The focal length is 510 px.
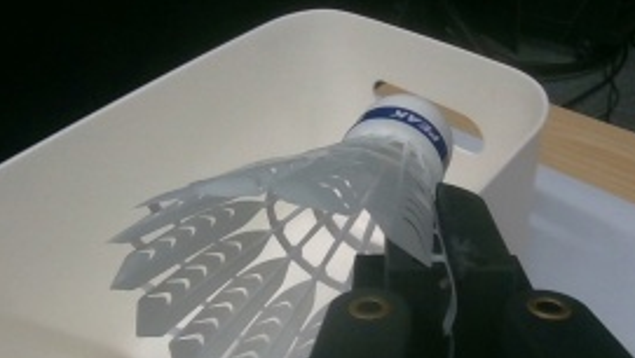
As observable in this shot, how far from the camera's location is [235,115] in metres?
0.320

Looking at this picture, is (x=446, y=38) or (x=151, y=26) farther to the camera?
(x=446, y=38)

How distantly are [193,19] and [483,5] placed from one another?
0.756 m

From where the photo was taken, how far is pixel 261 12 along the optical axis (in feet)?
4.048

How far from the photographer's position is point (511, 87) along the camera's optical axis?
8.92 inches

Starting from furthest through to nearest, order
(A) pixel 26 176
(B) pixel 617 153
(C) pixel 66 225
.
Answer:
(B) pixel 617 153 → (C) pixel 66 225 → (A) pixel 26 176

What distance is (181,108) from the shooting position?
0.297 m

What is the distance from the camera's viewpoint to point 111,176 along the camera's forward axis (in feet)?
0.941

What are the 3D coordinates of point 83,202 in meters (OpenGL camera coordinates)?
(-0.121, -0.013, -0.283)

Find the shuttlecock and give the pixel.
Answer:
(352, 195)

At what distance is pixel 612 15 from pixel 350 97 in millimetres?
1328

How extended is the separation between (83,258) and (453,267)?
0.263m

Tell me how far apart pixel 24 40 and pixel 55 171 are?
84.6 centimetres

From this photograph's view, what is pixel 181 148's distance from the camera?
1.006 feet

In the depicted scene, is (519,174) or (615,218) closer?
(519,174)

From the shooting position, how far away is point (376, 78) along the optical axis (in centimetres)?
30.7

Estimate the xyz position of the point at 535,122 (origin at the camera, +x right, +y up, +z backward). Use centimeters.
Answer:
(9.3, 2.4, -20.9)

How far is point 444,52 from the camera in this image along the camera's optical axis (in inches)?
9.95
